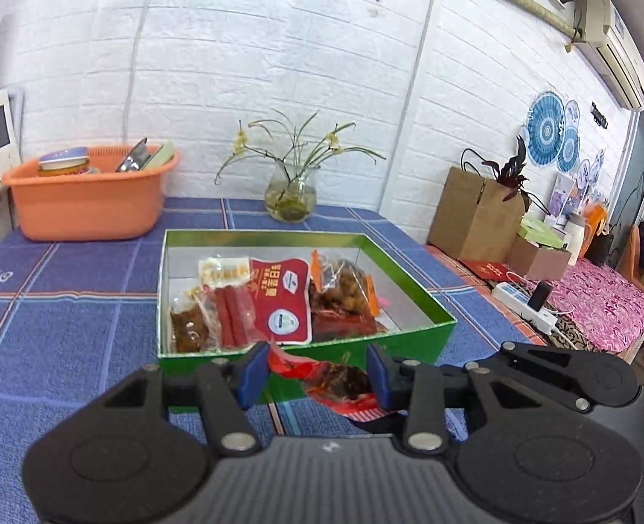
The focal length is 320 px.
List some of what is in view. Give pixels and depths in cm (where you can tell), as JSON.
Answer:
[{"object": "red snack packet", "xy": [328, 381], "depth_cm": 14.5}, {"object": "pale biscuit pack", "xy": [223, 272], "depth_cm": 32.1}, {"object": "blue checked tablecloth", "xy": [68, 295], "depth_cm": 30.3}, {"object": "orange basin", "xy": [89, 192], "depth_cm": 36.8}, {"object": "brown sachet", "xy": [189, 331], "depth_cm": 26.1}, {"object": "green box", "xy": [307, 351]}]

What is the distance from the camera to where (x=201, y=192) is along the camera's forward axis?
0.697 meters

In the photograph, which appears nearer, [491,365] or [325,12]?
[491,365]

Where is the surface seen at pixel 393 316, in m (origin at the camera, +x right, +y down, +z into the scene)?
(0.092, 0.070, 0.402)

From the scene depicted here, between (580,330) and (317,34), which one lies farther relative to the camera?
(580,330)

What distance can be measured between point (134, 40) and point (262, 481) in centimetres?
76.9

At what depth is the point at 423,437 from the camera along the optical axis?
5.8 centimetres

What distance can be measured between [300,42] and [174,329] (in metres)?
0.653

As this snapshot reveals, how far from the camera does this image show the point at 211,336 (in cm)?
26.5

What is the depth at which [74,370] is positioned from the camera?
22.0cm

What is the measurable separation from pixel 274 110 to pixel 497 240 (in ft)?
2.454

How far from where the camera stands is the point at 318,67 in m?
0.640

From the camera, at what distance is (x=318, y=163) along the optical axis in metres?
0.646

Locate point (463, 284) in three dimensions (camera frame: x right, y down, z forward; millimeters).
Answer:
(265, 42, 557)

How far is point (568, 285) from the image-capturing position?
963 millimetres

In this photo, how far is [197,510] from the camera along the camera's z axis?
3.7 centimetres

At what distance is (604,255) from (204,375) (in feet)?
7.121

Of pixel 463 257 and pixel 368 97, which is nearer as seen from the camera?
pixel 368 97
